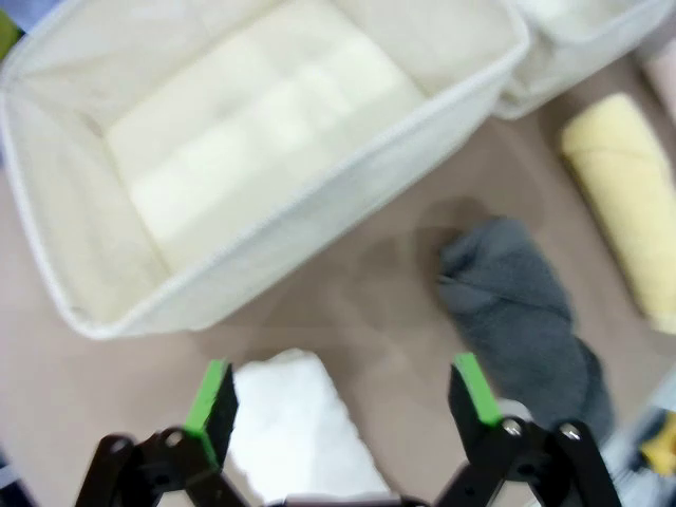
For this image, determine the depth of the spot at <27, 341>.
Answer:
approximately 11.2 in
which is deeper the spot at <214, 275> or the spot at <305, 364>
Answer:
the spot at <305, 364>
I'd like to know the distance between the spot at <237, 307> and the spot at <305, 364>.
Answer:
approximately 3.3 in
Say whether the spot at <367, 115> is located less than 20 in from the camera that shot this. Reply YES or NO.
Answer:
YES
